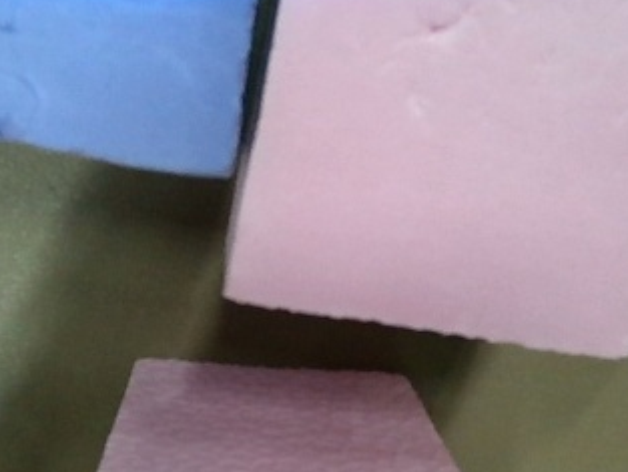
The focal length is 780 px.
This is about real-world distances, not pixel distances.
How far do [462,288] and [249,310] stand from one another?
0.070m

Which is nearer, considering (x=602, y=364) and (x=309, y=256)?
(x=309, y=256)

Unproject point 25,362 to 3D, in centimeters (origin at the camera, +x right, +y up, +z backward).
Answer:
(-6.2, -2.7, -16.3)

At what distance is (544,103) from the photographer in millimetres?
102

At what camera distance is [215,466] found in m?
0.122

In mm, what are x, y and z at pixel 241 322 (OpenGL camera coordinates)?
(-16, -19, -166)

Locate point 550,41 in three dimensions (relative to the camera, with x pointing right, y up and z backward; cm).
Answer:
(3.0, 2.5, -10.1)

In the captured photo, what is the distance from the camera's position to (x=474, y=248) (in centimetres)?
10.5

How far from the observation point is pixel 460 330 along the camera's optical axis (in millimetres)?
107

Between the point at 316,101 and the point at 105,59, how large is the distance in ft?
0.087

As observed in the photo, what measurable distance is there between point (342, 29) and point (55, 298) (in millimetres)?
94

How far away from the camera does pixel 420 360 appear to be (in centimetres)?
17.2

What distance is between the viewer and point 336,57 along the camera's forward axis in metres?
0.099

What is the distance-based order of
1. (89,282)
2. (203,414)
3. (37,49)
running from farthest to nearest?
(89,282), (203,414), (37,49)

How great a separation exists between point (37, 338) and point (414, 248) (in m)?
0.095

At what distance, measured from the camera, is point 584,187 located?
105 millimetres

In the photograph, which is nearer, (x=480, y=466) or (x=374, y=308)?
(x=374, y=308)

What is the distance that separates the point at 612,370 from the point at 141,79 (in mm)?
130

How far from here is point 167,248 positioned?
6.38 inches

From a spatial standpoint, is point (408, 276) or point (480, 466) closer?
point (408, 276)

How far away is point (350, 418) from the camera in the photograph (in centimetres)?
14.6

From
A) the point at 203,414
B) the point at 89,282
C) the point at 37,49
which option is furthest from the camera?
the point at 89,282
